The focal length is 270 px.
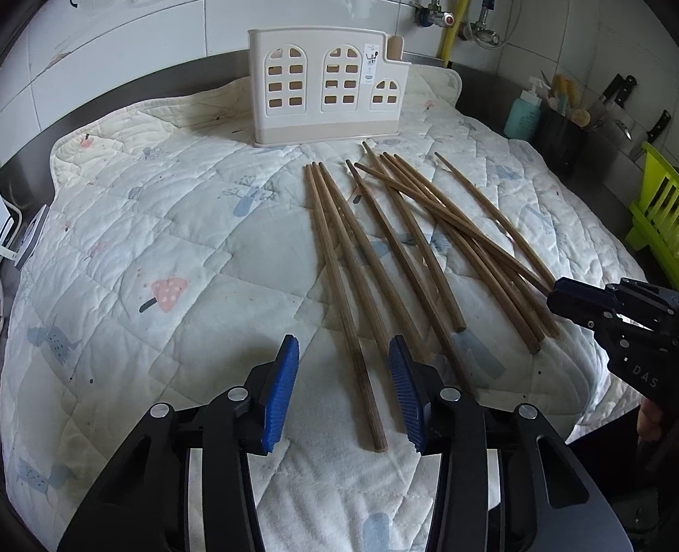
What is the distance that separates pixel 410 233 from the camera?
197 mm

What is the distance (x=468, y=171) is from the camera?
0.28 metres

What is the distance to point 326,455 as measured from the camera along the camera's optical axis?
0.340 feet

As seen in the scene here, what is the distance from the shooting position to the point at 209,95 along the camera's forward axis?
286mm

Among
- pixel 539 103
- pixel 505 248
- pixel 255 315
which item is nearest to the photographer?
pixel 255 315

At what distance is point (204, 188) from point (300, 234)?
0.379 feet

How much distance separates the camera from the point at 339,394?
12.4 cm

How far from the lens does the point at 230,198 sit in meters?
0.21

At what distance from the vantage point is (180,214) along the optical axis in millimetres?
197

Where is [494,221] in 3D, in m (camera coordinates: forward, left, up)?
(0.219, -0.144, 0.051)

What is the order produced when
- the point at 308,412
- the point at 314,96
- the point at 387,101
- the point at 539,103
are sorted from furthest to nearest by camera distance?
the point at 539,103
the point at 387,101
the point at 314,96
the point at 308,412

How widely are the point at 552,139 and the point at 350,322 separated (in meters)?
0.55

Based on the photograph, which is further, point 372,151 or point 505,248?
point 372,151

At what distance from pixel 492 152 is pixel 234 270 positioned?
38.2 centimetres

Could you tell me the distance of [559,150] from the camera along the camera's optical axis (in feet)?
1.17

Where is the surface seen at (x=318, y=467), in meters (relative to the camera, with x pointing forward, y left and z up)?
(0.099, 0.010, -0.086)

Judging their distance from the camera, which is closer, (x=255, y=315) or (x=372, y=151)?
(x=255, y=315)

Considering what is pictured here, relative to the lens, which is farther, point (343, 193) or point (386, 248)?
point (343, 193)

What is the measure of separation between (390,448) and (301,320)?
0.08 m

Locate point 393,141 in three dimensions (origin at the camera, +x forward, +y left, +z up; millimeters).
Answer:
(306, -67, 169)

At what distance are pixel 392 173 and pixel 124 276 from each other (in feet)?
0.84

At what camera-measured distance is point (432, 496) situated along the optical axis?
0.295ft

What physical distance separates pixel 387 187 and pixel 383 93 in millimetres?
146
